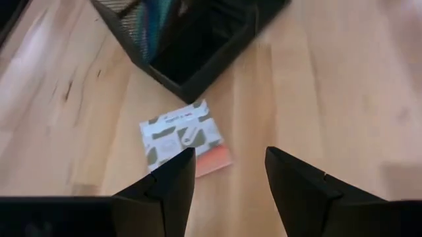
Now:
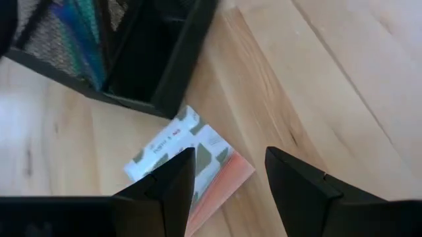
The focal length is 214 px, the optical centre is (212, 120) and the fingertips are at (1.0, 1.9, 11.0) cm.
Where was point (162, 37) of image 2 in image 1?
[206, 42]
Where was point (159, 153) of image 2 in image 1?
[169, 124]
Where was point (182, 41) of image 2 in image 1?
[220, 53]
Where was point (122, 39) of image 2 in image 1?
[176, 34]
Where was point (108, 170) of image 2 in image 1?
[126, 121]
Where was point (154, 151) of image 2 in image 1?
[166, 121]
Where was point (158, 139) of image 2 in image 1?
[173, 114]
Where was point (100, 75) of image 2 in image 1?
[151, 51]
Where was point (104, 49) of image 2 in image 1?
[163, 35]
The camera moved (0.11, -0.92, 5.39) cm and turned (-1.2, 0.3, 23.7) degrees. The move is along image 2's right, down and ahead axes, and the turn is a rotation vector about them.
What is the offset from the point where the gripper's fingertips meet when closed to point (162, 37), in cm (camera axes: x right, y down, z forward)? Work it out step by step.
Same point in image 1: (206, 42)
Lens distortion: small
Corrected for the turn = (206, 42) rotated by (1.2, -0.3, -23.7) degrees = (173, 46)
Disparity in x = 173 − 162 = 11 px
Pixels from centre = 173 − 212 = -39 px
Depth = (focal length × move right − pixels from centre × move ahead) ÷ disparity = (214 × 0.11 − (-39) × 5.39) ÷ 11 = (23.54 − (-210.21)) ÷ 11 = 233.75 ÷ 11 = 21.2 cm
Right of the camera = (x − centre x) × depth ÷ focal length = (162 − 212) × 21.2 ÷ 214 = -5.0 cm
Down from the camera = (y − centre y) × depth ÷ focal length = (37 − 120) × 21.2 ÷ 214 = -8.2 cm
From the fingertips = (right, down, depth) − fingertips = (-5.0, -8.2, 21.2) − (1.0, 1.9, 11.0) = (-6.0, -10.1, 10.2) cm
Is that point where the fingertips would close? no
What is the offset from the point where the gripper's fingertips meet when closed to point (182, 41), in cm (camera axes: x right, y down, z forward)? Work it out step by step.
Same point in image 1: (220, 53)
Lens distortion: small
Corrected for the turn = (220, 53) rotated by (1.2, -0.3, -23.7) degrees = (190, 51)
Disparity in y = 51 − 41 = 10 px
Pixels from centre = 51 − 120 = -69 px
Depth = (focal length × move down − pixels from centre × move ahead) ÷ disparity = (214 × (-0.92) − (-69) × 5.39) ÷ 10 = (-196.88 − (-371.91)) ÷ 10 = 175.03 ÷ 10 = 17.5 cm
Right of the camera = (x − centre x) × depth ÷ focal length = (182 − 212) × 17.5 ÷ 214 = -2.5 cm
Down from the camera = (y − centre y) × depth ÷ focal length = (41 − 120) × 17.5 ÷ 214 = -6.5 cm
From the fingertips = (right, down, depth) − fingertips = (-2.5, -6.5, 17.5) − (1.0, 1.9, 11.0) = (-3.5, -8.4, 6.5) cm
Is that point where the fingertips would close? no
